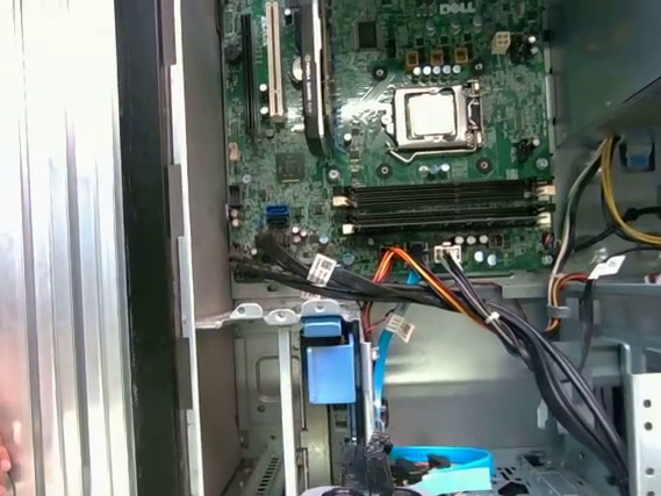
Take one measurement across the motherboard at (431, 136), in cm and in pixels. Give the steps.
True size ≈ 24.4 cm
Endpoints: (227, 138), (548, 135)
Apparent size = √((548 - 227)² + (138 - 135)²) = 321 px
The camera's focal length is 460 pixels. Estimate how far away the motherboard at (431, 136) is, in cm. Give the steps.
Distance from the camera = focal length · true size / apparent size = 460 · 24.4 / 321 = 35.0 cm
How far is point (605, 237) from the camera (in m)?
0.348
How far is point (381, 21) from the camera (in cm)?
34.8
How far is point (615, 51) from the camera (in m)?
0.269
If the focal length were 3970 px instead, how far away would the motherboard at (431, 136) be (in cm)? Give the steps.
Distance from the camera = focal length · true size / apparent size = 3970 · 24.4 / 321 = 301.8 cm
